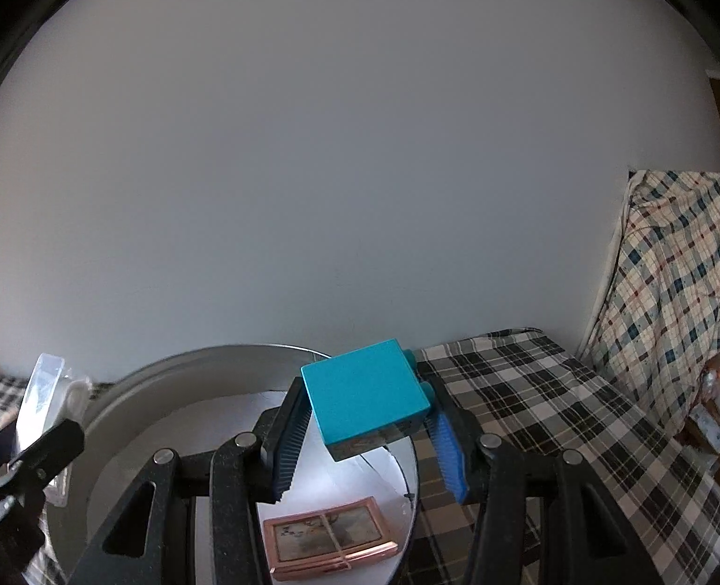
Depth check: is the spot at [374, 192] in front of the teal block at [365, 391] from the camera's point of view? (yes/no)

no

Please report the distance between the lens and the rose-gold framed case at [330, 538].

11.4 centimeters or so.

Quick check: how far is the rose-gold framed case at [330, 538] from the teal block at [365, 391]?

They're about 10.3 centimeters apart.

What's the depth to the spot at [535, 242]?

33.2 centimeters.

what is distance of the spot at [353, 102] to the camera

Estimated at 23.9 centimeters.

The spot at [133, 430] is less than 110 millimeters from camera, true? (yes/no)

no

